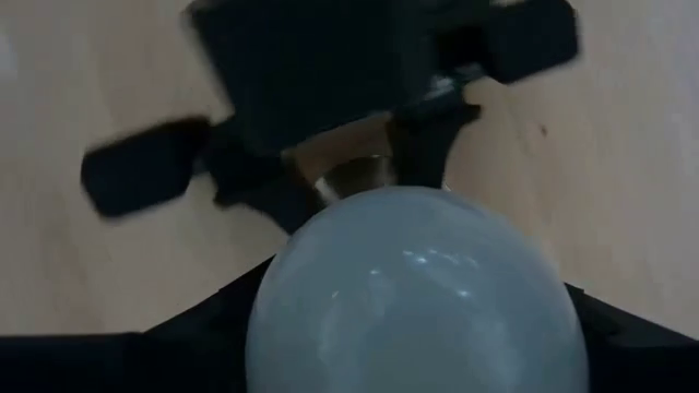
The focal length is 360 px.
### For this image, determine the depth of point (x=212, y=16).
6.8cm.

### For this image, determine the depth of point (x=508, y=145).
20.0cm.

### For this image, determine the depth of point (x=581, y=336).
6.3cm.

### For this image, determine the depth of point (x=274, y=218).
14.6cm.

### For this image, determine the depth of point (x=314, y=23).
7.2cm.

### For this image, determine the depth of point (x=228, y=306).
6.8cm.

